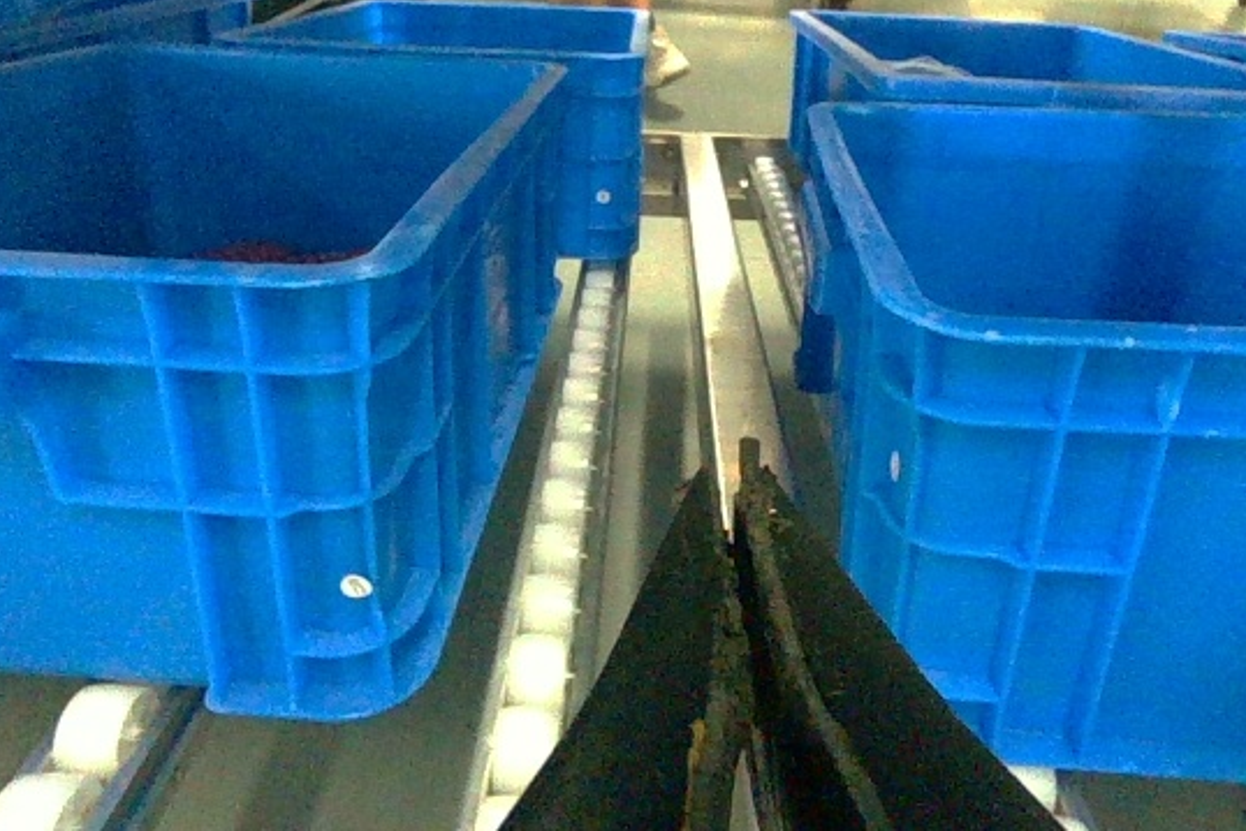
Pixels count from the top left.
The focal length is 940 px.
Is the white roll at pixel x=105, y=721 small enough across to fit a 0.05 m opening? Yes.
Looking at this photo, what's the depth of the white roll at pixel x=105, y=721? Looks like 31 cm.
